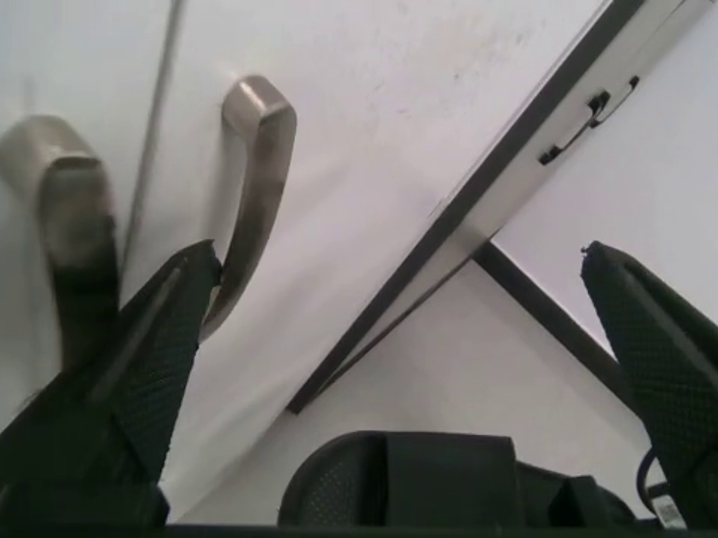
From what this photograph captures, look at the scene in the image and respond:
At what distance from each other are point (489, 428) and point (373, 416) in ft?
0.989

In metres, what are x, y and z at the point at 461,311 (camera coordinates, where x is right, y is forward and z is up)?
(0.268, 1.278, -0.112)

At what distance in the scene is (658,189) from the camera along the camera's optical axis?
111.1 centimetres

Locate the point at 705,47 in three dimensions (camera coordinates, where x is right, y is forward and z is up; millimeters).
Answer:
(698, 969, 448)

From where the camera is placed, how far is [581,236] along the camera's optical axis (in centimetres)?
124.9

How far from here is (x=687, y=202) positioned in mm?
1089

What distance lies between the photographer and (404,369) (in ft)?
3.502

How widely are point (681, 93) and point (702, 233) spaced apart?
1.046ft

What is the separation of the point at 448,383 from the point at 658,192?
0.659 metres

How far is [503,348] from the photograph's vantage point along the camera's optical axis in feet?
4.178

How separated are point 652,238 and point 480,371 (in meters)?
0.523

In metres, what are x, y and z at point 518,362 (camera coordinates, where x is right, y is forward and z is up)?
(0.417, 1.268, -0.245)

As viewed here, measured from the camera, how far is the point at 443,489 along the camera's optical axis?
0.895 feet

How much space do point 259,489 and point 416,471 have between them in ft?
1.930

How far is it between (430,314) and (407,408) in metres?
0.281

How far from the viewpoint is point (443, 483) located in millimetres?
275

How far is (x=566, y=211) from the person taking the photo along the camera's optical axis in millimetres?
1249

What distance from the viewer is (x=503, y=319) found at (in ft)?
4.432
